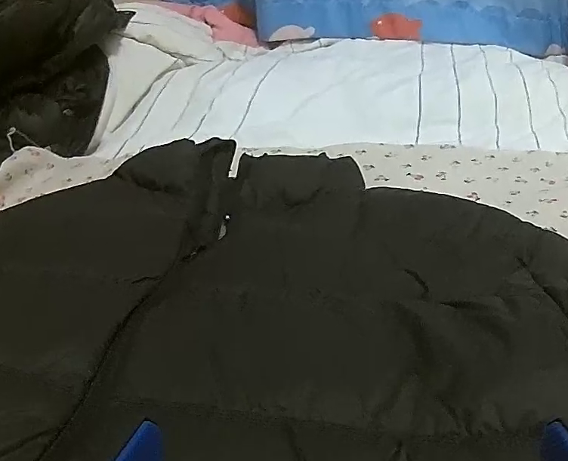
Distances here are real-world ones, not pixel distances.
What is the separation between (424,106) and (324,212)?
29.5cm

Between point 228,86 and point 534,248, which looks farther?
point 228,86

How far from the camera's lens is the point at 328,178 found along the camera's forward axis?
42.7cm

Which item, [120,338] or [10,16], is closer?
[120,338]

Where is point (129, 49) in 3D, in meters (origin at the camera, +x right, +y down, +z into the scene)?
(-0.265, -0.308, 0.715)

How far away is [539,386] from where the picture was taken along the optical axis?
0.552ft

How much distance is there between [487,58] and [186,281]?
1.996ft

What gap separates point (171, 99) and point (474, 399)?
629 millimetres

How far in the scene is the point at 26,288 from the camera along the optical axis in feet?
1.00

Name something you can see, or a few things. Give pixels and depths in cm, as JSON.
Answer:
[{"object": "black quilted puffer jacket", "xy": [319, 327], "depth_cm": 24.8}]

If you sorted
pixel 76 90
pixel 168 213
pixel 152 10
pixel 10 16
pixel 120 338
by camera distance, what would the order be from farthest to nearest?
pixel 152 10, pixel 76 90, pixel 10 16, pixel 168 213, pixel 120 338

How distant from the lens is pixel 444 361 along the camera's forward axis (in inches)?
7.99

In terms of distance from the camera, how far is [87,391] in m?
0.22

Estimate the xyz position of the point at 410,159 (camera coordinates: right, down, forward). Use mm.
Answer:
(137, -80, 496)

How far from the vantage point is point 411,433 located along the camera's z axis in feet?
0.57

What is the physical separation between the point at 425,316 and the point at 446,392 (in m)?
0.06

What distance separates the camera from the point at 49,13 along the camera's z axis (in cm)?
56.0

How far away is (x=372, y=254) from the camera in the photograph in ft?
1.05
